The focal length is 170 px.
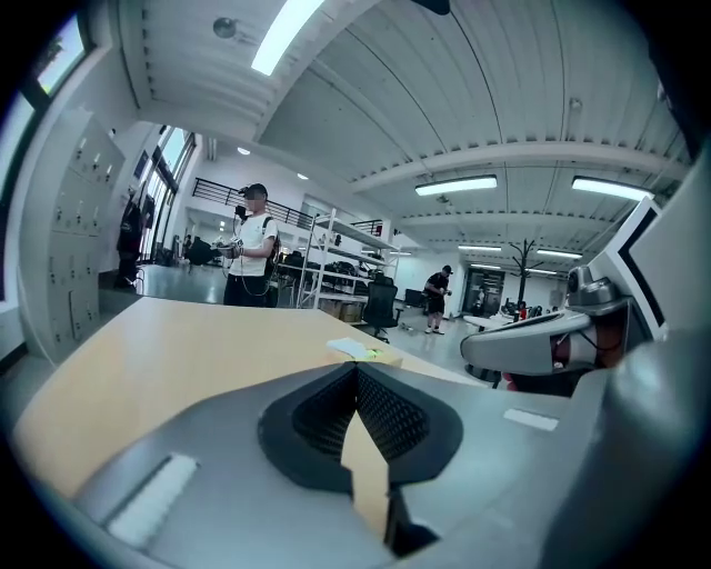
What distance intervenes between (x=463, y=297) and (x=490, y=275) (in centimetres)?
122.5

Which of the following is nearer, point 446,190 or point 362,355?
point 362,355

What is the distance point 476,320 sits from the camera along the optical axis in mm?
2111

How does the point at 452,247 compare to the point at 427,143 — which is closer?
the point at 427,143

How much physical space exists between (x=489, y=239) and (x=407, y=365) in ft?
17.325

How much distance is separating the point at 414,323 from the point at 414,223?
268.1cm

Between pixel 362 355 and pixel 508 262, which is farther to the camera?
pixel 508 262

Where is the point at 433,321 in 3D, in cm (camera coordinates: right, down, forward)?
(194.6, 94.1, 384.3)

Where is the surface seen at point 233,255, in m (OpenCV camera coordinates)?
(-0.892, -0.211, 1.078)

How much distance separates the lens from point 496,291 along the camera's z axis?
4.742 meters

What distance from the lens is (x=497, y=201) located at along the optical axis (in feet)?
7.529

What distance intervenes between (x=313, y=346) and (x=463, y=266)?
6.185 m

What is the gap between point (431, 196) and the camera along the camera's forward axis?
2840 mm

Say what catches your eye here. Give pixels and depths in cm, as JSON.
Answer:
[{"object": "tissue box", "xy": [366, 352], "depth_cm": 37.7}]

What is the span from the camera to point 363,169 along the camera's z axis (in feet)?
8.218

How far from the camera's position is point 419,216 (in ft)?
12.667

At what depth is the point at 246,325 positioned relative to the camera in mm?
578

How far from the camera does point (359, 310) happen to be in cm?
292.4
